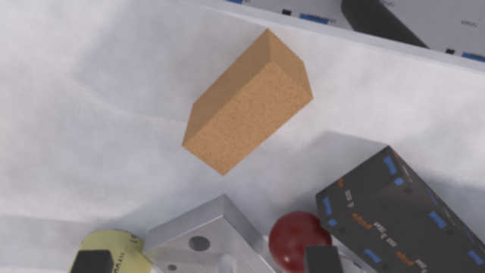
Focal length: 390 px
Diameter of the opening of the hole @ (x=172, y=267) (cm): 0.9
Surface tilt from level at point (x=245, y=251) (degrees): 0
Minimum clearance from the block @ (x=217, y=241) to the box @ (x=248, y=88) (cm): 6.7
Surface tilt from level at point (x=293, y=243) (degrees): 50
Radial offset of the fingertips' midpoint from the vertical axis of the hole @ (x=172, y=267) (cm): 20.7
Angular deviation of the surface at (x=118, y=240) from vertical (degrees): 0
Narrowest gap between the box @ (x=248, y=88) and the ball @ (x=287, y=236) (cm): 8.9
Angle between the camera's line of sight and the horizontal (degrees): 57
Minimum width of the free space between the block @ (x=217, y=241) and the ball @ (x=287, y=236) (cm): 1.1
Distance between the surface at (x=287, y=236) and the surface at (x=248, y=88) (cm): 15.0
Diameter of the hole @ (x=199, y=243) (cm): 2.0
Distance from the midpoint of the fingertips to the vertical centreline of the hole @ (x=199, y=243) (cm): 16.8
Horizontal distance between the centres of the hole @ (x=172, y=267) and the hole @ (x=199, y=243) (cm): 4.3
